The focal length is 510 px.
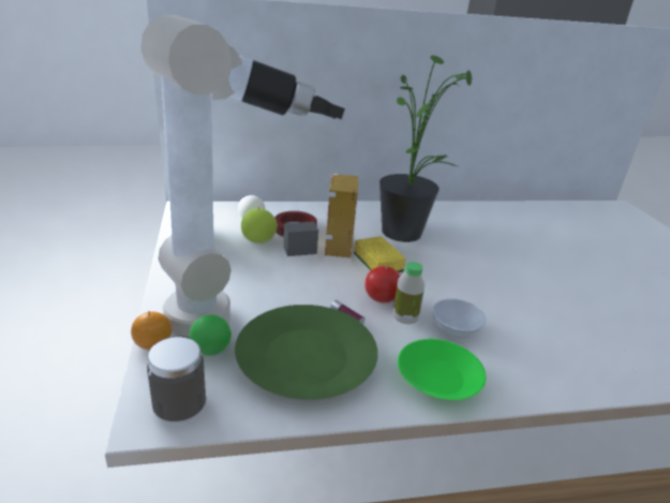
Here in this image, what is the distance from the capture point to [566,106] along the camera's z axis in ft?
4.750

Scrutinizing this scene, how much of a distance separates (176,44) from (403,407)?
1.960 feet

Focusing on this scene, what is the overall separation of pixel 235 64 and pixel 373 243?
491 millimetres

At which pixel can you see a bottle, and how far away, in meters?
(410, 294), 0.922 meters

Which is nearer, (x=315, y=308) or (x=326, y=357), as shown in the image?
(x=326, y=357)

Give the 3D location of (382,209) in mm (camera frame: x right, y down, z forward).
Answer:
(114, -101, 1231)

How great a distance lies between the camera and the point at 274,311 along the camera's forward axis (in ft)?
3.026

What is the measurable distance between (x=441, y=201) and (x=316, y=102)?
0.705m

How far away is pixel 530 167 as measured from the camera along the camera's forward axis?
1.527 metres

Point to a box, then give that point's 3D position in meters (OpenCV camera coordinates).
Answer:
[341, 215], at (0.014, -0.078, 1.100)

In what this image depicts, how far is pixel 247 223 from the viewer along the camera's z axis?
1137 mm

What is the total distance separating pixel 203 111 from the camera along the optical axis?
0.724m

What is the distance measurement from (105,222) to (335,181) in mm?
1797

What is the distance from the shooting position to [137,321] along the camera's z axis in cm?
81.8

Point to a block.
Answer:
(300,238)

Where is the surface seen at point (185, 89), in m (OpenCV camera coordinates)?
(-0.198, -0.215, 0.680)

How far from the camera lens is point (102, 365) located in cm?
167.0

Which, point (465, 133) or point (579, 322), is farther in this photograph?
point (465, 133)

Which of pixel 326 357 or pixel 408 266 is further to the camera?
pixel 408 266

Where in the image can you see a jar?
(176, 379)

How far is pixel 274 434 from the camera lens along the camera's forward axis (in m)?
0.712
